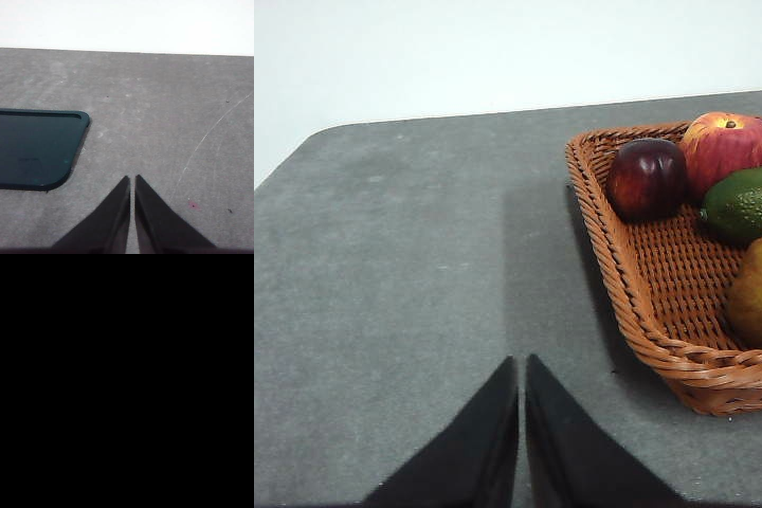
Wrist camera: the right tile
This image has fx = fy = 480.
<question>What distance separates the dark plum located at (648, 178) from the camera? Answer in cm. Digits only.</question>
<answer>35.1</answer>
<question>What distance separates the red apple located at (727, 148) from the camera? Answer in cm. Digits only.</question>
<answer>35.2</answer>
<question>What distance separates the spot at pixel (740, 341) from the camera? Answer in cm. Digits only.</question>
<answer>26.6</answer>
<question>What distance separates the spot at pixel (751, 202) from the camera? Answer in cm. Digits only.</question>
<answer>31.6</answer>
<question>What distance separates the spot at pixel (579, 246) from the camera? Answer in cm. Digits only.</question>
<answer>38.1</answer>
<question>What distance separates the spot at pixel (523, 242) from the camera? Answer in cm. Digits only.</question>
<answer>39.4</answer>
